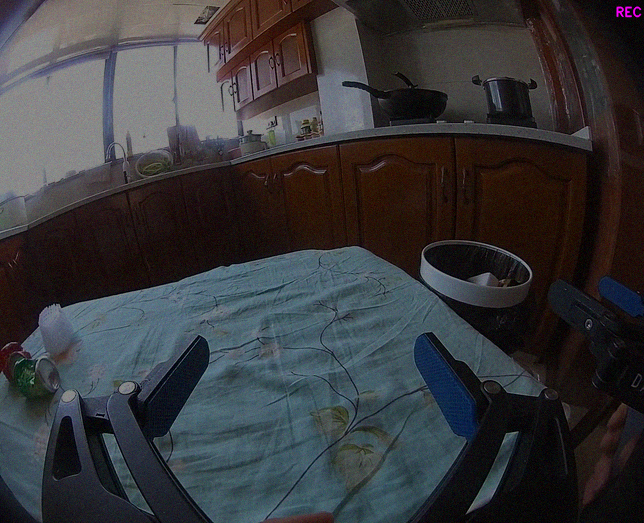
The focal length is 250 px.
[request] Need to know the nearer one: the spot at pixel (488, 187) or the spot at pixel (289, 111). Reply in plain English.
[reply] In the comparison between the spot at pixel (488, 187) and the spot at pixel (289, 111), the closer to the camera is the spot at pixel (488, 187).
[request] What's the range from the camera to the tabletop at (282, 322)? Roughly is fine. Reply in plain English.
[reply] From the lens, the tabletop at (282, 322) is about 32 cm away.
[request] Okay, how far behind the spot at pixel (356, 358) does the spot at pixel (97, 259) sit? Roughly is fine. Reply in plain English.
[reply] The difference in camera distance, the spot at pixel (97, 259) minus the spot at pixel (356, 358), is 81 cm.
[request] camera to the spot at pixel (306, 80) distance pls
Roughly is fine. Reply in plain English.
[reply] The spot at pixel (306, 80) has a depth from the camera of 125 cm.
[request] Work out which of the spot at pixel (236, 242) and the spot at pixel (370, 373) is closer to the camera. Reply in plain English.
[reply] Looking at the spot at pixel (236, 242) and the spot at pixel (370, 373), the camera sits closer to the spot at pixel (370, 373).
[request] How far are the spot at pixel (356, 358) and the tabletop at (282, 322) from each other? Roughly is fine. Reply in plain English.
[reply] The spot at pixel (356, 358) and the tabletop at (282, 322) sit about 12 cm from each other.
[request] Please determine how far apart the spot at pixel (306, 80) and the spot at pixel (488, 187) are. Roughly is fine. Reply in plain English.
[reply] The spot at pixel (306, 80) and the spot at pixel (488, 187) are 128 cm apart.
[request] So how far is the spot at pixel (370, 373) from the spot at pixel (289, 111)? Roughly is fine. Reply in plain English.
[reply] The distance from the spot at pixel (370, 373) to the spot at pixel (289, 111) is 205 cm.
